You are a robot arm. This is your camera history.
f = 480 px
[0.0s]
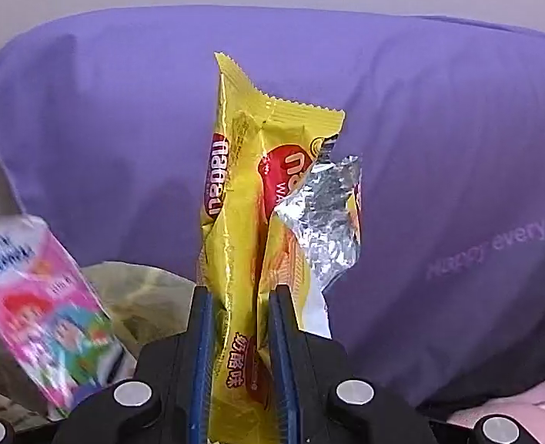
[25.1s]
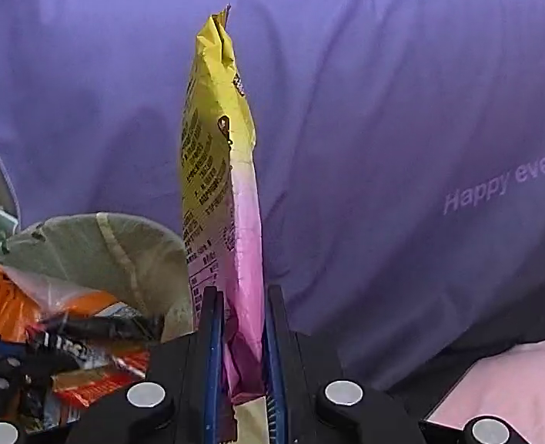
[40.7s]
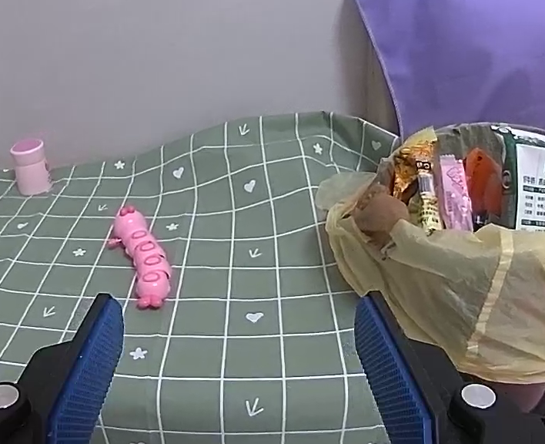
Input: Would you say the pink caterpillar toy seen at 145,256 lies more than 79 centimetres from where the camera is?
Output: no
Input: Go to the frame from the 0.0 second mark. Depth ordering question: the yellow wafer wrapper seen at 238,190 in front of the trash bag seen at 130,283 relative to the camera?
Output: yes
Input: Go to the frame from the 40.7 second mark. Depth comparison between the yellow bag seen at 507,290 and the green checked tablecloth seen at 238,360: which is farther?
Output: the green checked tablecloth
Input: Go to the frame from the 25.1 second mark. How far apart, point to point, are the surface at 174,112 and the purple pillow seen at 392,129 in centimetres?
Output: 19.4 centimetres
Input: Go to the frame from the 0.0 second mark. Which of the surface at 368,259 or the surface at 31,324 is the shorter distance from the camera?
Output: the surface at 31,324
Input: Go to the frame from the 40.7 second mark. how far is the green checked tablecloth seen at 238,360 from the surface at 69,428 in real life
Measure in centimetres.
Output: 30.4 centimetres
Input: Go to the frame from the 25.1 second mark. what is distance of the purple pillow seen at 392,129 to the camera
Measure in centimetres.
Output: 41.3 centimetres
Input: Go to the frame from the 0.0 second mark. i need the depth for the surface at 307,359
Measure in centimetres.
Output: 9.5 centimetres
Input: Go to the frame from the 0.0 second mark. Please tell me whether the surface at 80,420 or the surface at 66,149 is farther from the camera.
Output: the surface at 66,149
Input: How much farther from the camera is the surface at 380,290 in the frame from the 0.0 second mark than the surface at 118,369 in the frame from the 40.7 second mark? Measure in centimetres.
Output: 15.2 centimetres
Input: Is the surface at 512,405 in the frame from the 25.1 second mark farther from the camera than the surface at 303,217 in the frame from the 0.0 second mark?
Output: yes
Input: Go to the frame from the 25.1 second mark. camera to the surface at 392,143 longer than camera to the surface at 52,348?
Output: yes
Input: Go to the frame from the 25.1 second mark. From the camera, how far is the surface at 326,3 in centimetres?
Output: 36.6 centimetres
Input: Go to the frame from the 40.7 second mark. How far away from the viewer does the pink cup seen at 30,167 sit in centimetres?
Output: 58.9 centimetres
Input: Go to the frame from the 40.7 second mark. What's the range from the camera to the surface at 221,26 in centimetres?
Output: 58.1 centimetres
